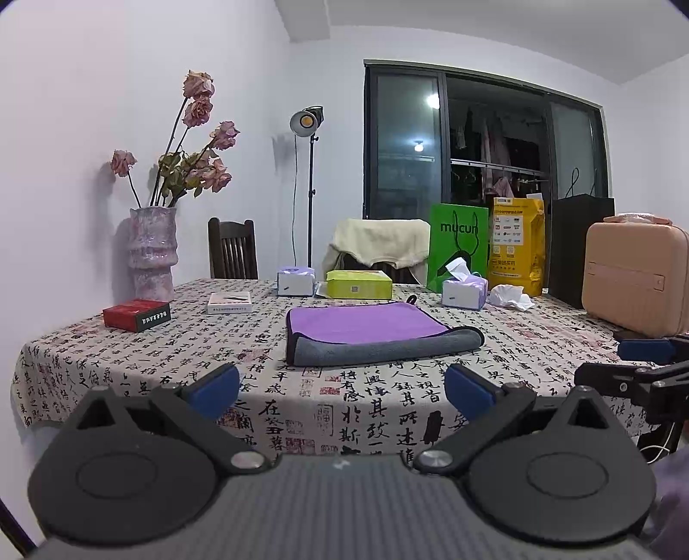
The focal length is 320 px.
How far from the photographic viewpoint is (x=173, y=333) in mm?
504

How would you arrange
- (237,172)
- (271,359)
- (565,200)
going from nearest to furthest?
(271,359) → (565,200) → (237,172)

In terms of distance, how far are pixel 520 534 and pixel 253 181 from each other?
1798 millimetres

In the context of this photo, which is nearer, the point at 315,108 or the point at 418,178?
the point at 315,108

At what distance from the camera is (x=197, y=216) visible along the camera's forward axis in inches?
42.58

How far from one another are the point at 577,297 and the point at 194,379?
92.4cm

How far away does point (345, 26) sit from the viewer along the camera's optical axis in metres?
2.042

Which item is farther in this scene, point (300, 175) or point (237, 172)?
point (300, 175)

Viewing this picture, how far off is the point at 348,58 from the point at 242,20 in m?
1.188

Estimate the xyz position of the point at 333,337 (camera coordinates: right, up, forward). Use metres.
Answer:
(-0.014, -0.080, 0.512)

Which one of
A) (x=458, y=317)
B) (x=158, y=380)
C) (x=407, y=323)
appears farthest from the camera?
(x=458, y=317)

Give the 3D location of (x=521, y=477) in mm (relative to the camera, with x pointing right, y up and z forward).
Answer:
(35, -37, 47)

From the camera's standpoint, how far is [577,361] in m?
0.388

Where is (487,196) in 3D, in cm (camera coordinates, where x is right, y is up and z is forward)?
(164.2, 103.0, 327.9)

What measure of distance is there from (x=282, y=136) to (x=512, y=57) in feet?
7.044

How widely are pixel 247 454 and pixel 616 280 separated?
2.549 ft

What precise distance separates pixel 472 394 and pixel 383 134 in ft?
8.370

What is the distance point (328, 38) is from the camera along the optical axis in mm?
2065

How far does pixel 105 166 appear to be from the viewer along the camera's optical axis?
56.8cm

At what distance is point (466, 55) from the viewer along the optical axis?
2039 mm

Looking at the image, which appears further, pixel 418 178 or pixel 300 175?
pixel 418 178

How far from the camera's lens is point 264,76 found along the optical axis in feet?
5.325

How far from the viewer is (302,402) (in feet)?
1.062
